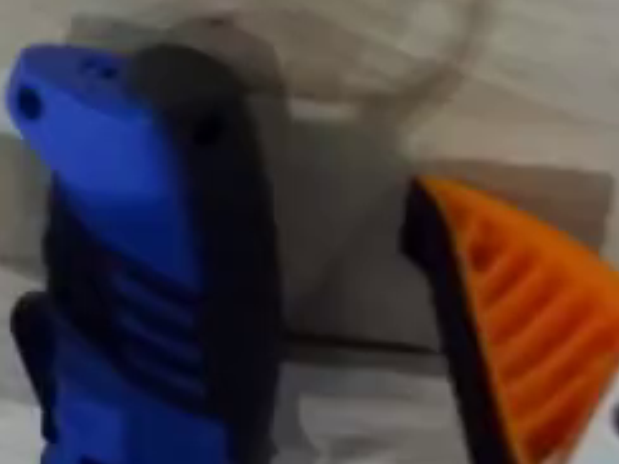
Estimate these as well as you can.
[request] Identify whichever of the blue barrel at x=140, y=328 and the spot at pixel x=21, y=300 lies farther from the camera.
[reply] The spot at pixel x=21, y=300.
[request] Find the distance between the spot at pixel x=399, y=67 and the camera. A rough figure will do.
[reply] 19 centimeters.
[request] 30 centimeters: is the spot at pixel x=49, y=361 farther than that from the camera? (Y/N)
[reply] N.
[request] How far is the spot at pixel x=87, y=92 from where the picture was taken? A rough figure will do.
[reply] 16 centimeters.
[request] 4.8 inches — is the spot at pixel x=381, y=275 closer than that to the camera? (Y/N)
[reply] N.
